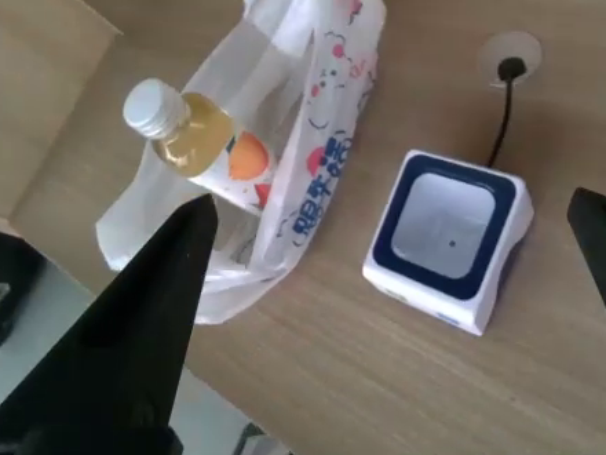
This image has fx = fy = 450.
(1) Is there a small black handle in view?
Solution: no
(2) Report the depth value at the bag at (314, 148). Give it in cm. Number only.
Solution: 40.1
